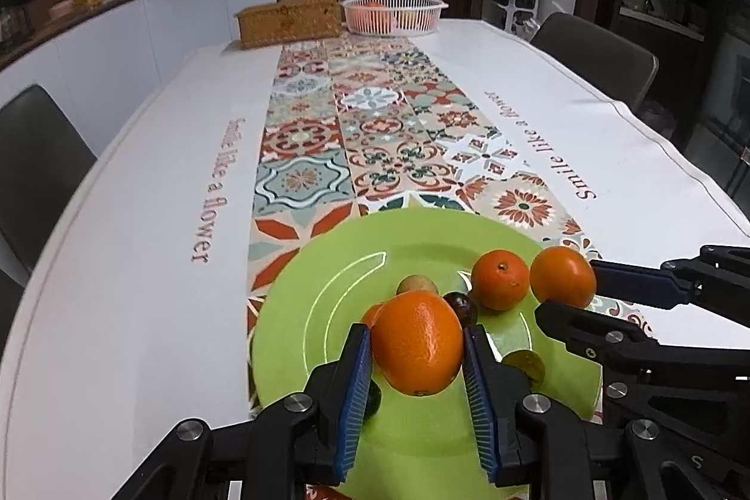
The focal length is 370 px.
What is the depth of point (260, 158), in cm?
38.9
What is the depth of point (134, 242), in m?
0.29
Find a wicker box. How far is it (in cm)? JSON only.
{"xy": [295, 19], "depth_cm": 73.3}
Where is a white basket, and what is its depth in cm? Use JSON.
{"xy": [385, 14], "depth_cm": 76.3}
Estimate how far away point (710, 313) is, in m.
0.25
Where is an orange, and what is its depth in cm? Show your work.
Position in the image: (415, 332)
Opposite edges: (417, 290), (417, 395)
Size in pixels = 395 − 290 = 105 px
Real size ≈ 3.4 cm
Depth = focal length × real size ÷ size in pixels = 370 × 3.4 ÷ 105 = 12.0 cm
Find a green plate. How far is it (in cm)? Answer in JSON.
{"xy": [415, 462], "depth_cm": 16.8}
